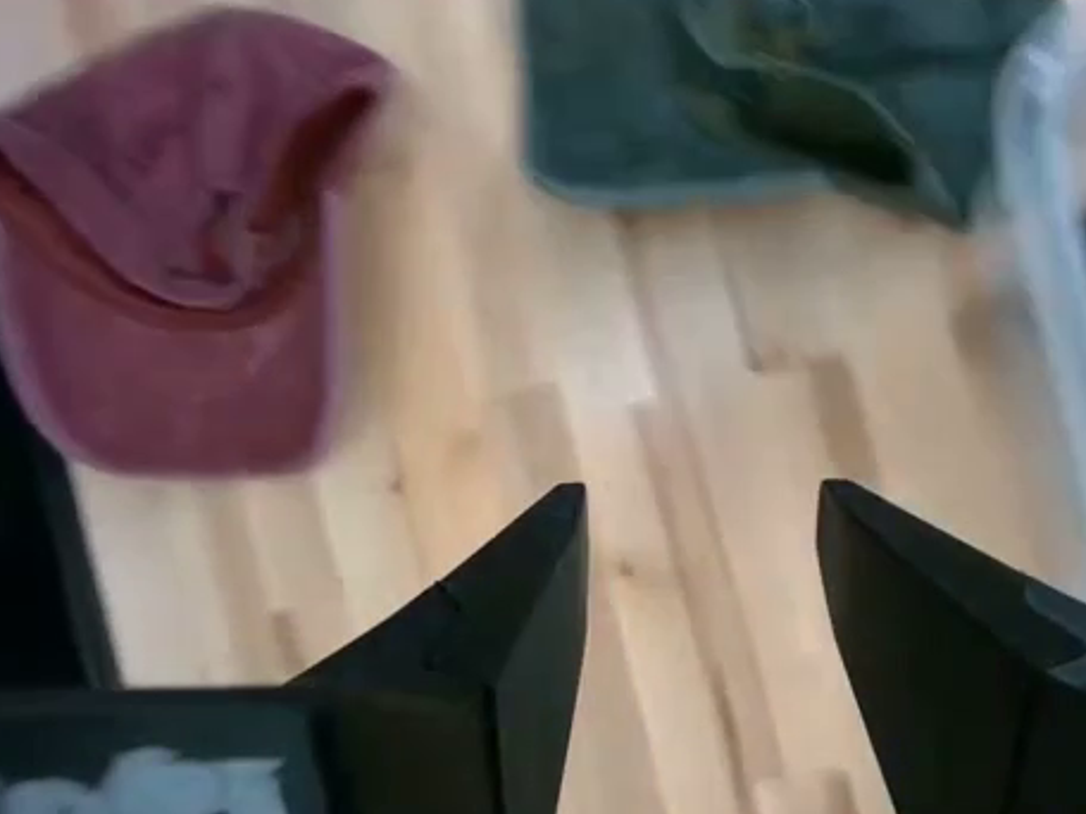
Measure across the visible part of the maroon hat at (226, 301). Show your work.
Actual size ≈ 21.4 cm
Edge pixels: (138, 41), (282, 467)
Apparent size = √((282 − 138)² + (467 − 41)²) = 450 px
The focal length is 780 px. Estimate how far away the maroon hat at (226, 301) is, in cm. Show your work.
Depth = focal length × actual size / apparent size = 780 × 21.4 / 450 = 37.1 cm
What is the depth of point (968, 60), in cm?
31.6
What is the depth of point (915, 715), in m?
0.08
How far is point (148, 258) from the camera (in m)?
0.37
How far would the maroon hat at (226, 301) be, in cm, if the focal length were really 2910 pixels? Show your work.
Depth = focal length × actual size / apparent size = 2910 × 21.4 / 450 = 138.4 cm
